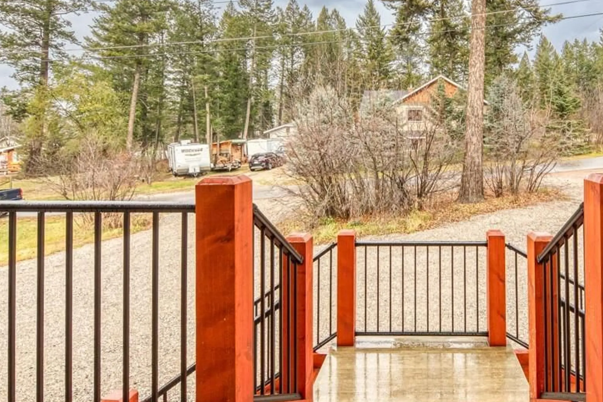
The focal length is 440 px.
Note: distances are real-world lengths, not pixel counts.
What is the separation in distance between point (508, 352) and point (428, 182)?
5316mm

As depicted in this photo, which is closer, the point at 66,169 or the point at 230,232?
the point at 230,232

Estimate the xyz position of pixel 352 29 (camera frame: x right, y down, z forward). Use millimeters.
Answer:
(3283, -10990, 26811)

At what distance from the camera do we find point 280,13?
28435mm

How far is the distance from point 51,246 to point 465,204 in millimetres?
8850

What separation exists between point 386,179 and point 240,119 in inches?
843

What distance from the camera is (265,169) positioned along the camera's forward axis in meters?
22.1

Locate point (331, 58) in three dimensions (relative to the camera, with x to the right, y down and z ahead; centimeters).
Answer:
(150, -685, 2041)

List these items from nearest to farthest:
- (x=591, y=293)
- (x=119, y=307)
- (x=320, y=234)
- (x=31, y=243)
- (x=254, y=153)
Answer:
(x=591, y=293) → (x=119, y=307) → (x=320, y=234) → (x=31, y=243) → (x=254, y=153)

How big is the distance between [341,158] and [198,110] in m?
21.4

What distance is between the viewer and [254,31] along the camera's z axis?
27.8 meters

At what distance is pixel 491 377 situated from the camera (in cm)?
375

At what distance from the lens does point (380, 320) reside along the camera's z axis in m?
5.50

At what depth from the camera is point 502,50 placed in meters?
9.90

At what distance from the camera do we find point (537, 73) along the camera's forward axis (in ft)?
79.6

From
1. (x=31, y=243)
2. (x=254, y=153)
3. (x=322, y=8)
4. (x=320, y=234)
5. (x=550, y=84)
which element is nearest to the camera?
(x=320, y=234)

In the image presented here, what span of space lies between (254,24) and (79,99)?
11.8m

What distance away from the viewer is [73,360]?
566 centimetres

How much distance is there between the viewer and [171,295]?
6811 mm

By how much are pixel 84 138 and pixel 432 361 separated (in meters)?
14.8

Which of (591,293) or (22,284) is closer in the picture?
(591,293)

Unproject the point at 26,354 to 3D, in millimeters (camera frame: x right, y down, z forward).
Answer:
(-2832, 1539, 5745)

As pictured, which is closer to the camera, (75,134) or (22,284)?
(22,284)
